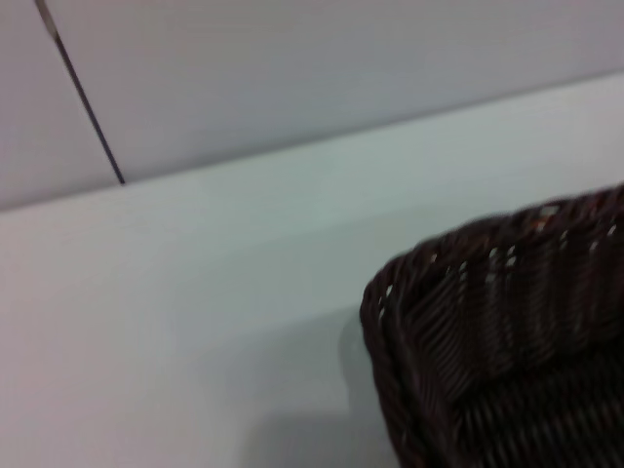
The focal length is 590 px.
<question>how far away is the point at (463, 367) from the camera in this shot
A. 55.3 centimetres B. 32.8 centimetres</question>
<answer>B.</answer>
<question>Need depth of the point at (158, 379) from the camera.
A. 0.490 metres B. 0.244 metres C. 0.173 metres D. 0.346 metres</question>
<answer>D.</answer>
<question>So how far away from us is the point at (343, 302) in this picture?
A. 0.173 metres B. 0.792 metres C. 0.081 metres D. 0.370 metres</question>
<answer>D.</answer>
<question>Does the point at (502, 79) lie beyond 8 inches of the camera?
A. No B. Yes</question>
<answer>B.</answer>
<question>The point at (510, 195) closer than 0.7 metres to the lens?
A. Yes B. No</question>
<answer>A.</answer>
